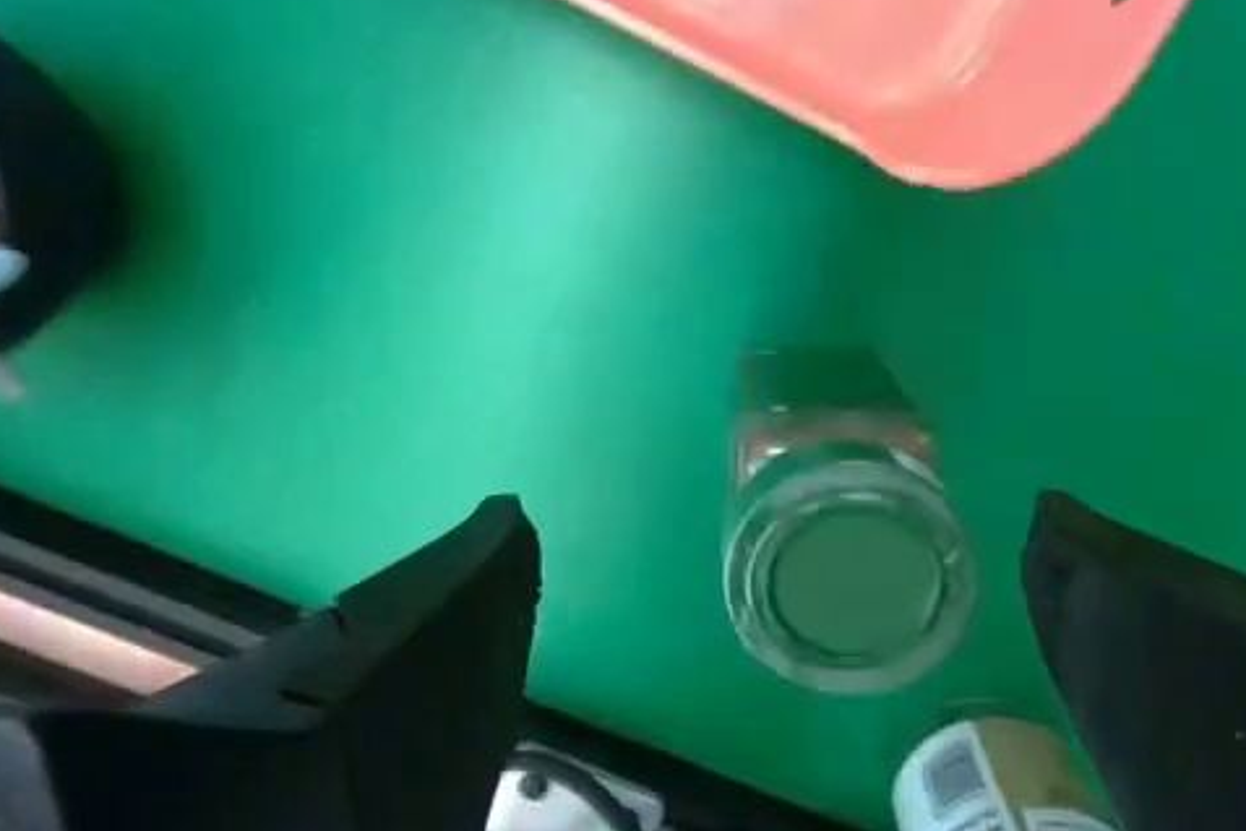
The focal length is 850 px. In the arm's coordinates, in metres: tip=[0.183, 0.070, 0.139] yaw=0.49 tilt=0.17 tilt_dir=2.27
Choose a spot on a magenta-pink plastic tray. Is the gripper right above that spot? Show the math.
Magenta-pink plastic tray: at (934, 32)
Where the gripper would land: (769, 466)
Gap right in the picture ≈ 0.044 m
Gap up in the picture ≈ 0.090 m
Picture right, in the arm's axes = (cos(yaw), sin(yaw)) = (cos(0.49), sin(0.49)) = (0.882, 0.471)
Picture up, in the arm's axes = (-sin(yaw), cos(yaw)) = (-0.471, 0.882)
Move = gap right × picture right + gap up × picture up = 0.044 × (0.882, 0.471) + 0.090 × (-0.471, 0.882) = (-0.004, 0.100) m
New position = tip + move = (0.183, 0.070) + (-0.004, 0.100) = (0.179, 0.170) m
Distance to move = √((-0.004)² + 0.100²) = 0.100 m
Lined up (within 0.02 m)? 0.100 ≥ 0.02, so no
